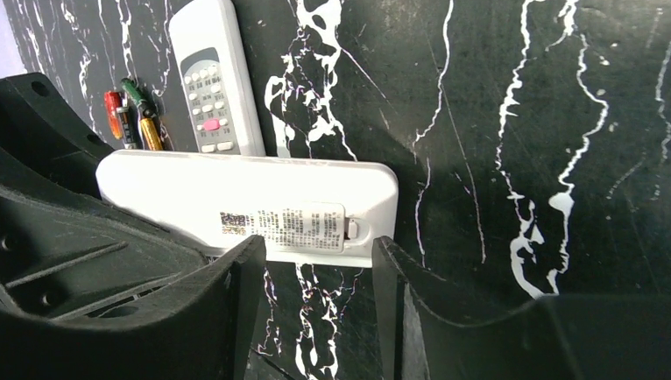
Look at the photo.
Along the optical axis, the point at (157, 244) is offset behind the point at (569, 188) by 36 millimeters.
A straight line from the point at (74, 87) to the point at (106, 130) would be 81 millimeters long.
The z-distance from the camera to the point at (123, 192) is 161 millimeters.
As far as I can tell, the point at (133, 105) is 338 millimeters from the camera.
The photo places the point at (74, 87) at a depth of 432 millimeters.
Looking through the camera, the point at (106, 130) is about 402 millimeters away.
The z-distance from the camera to the point at (215, 265) is 108 millimeters.
From the point at (215, 265) to the point at (157, 244) it is 67 millimeters.
